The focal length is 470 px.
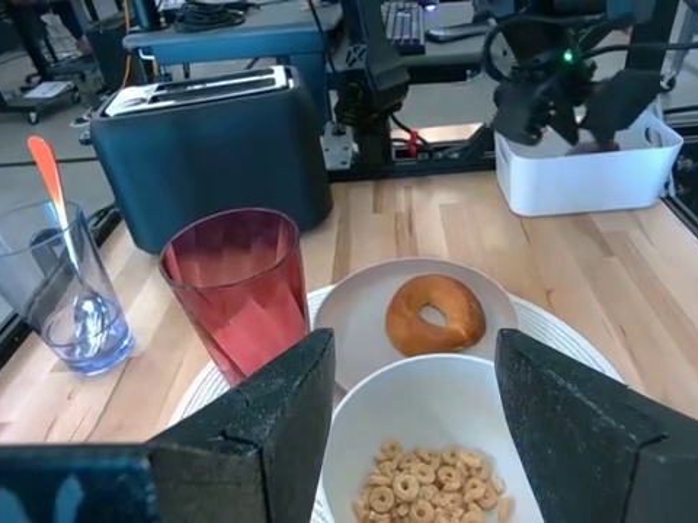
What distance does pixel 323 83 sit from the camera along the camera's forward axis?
3.320 ft

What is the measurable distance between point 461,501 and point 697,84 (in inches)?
145.58

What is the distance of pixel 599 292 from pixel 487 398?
0.219 metres

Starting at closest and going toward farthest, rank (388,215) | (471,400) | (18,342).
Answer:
(471,400), (18,342), (388,215)

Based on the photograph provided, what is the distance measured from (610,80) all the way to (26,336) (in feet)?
2.109

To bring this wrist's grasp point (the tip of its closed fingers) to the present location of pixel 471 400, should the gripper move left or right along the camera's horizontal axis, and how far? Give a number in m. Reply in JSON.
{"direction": "right", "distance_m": 0.067}

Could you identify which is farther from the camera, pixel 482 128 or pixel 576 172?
pixel 482 128

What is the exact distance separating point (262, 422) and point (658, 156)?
0.589m

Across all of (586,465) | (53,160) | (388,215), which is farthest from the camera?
(388,215)

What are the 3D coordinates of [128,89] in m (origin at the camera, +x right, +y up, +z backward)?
(-0.256, 0.201, -0.562)

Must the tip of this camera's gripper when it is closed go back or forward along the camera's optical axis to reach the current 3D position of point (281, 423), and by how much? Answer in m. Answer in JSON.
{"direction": "back", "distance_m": 0.043}

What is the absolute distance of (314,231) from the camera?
23.72 inches

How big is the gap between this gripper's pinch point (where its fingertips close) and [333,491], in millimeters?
193

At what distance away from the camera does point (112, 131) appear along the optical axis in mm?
494

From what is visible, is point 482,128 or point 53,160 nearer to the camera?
point 53,160

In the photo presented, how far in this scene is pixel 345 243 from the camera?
1.884 feet

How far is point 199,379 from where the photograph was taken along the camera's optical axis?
1.394ft

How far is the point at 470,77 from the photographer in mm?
1005

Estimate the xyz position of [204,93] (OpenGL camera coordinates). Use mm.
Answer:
(-154, 180, -512)

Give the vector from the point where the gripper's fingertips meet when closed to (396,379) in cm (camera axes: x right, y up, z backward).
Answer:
(1.6, -6.0, -20.7)

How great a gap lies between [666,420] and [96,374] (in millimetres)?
485

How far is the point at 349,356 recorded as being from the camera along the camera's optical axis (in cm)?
42.3

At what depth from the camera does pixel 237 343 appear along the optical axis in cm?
30.6

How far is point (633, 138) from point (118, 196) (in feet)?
2.112

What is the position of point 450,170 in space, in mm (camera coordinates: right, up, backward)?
(149, 133, -684)

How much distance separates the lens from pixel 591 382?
0.074 meters

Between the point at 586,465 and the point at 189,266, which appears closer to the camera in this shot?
the point at 586,465
